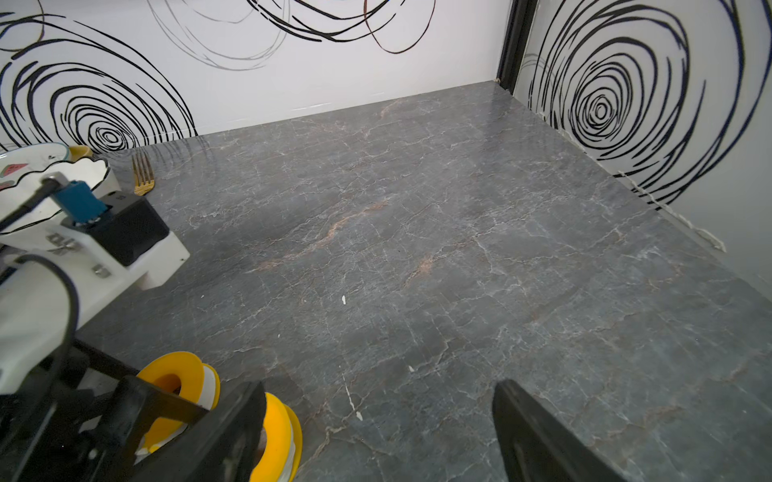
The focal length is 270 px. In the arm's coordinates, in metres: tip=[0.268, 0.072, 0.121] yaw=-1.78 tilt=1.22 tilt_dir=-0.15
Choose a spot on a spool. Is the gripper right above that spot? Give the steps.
Spool: at (178, 372)
Going straight down, the gripper lands at: (404, 449)
Offset right in the image ≈ -0.150 m
Offset up in the image ≈ 0.036 m
Image right, in the arm's axes = (cos(yaw), sin(yaw)) = (cos(-1.78), sin(-1.78)) = (-0.208, -0.978)
Image up, in the arm's axes = (-sin(yaw), cos(yaw)) = (0.978, -0.208)
Move = offset right * image right + offset up * image up = -0.150 * (-0.208, -0.978) + 0.036 * (0.978, -0.208) = (0.066, 0.139) m
Target = tip + move = (0.268, 0.072) + (0.066, 0.139) = (0.334, 0.211) m
Distance to move = sqrt(0.066^2 + 0.139^2) = 0.154 m
Lined up (within 0.02 m)? 0.154 >= 0.02, so no
